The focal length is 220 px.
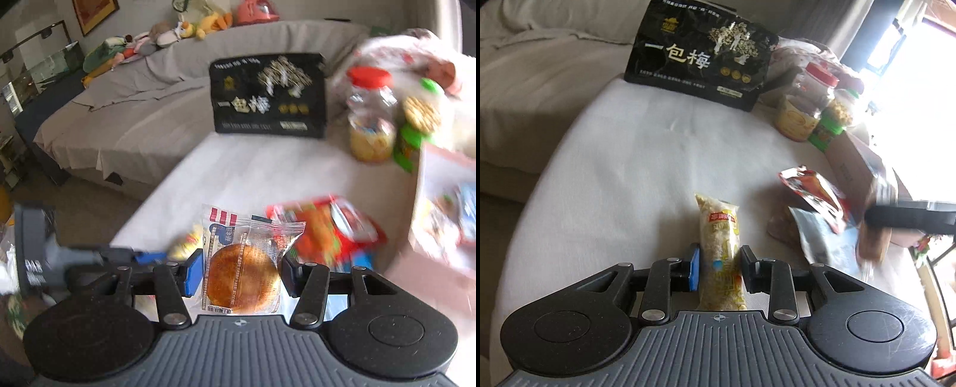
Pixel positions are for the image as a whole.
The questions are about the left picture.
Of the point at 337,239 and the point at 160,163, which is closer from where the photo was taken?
the point at 337,239

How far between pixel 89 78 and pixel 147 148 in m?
1.53

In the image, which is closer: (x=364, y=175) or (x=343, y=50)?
(x=364, y=175)

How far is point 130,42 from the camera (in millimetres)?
1237

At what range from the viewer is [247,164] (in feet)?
1.26

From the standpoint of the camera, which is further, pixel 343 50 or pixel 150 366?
pixel 343 50

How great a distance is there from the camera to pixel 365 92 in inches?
10.47

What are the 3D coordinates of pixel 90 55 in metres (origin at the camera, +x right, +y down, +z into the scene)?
(-1.241, -1.208, 1.237)

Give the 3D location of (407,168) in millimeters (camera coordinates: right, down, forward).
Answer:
(274, -54, 287)

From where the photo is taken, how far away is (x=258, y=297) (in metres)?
0.11

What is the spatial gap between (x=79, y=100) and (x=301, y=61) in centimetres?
206.2

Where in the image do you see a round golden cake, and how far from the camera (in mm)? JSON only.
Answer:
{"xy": [242, 271], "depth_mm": 116}

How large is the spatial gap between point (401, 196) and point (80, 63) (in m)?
2.47

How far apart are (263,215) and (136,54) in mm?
1504

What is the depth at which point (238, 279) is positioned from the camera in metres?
0.12

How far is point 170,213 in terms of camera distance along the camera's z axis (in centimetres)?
34.7

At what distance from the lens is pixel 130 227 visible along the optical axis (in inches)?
13.66

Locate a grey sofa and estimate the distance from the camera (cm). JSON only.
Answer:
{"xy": [118, 119], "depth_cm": 106.4}

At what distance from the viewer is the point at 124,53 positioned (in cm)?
122.6
